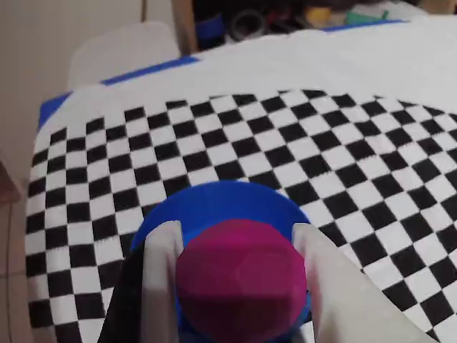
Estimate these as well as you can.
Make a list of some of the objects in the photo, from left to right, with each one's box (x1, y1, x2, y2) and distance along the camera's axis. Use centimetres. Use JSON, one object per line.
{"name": "white chair", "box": [67, 22, 180, 90], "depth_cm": 87.3}
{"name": "blue plate", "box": [131, 181, 311, 342], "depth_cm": 24.8}
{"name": "blue container", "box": [195, 13, 226, 50], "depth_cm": 98.9}
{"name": "black tape roll", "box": [228, 9, 267, 41], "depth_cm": 106.1}

